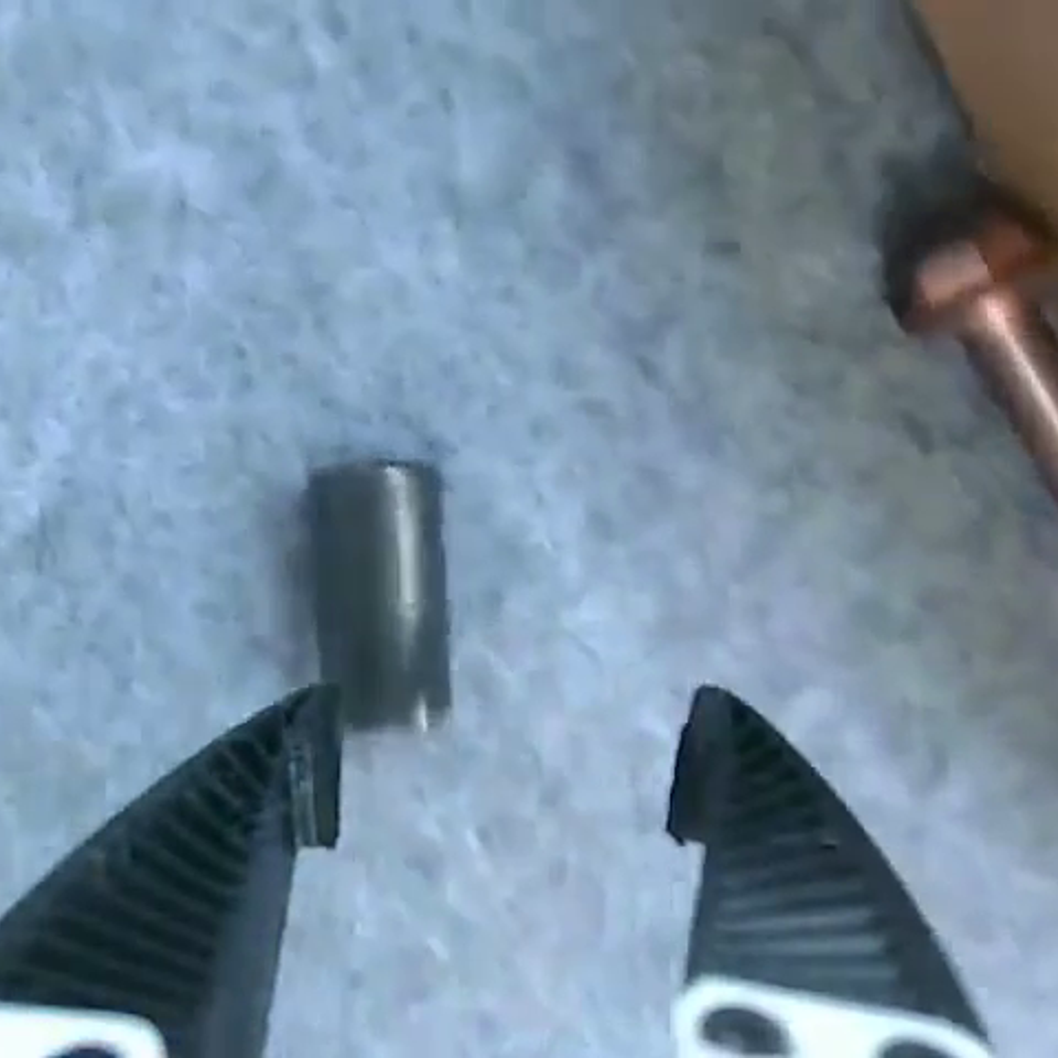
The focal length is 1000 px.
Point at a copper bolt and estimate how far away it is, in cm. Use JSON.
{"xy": [1043, 408], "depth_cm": 13.7}
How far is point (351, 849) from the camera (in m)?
0.156
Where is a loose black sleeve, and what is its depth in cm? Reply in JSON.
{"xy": [378, 587], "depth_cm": 13.7}
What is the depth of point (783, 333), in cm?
14.8
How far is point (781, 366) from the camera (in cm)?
14.9
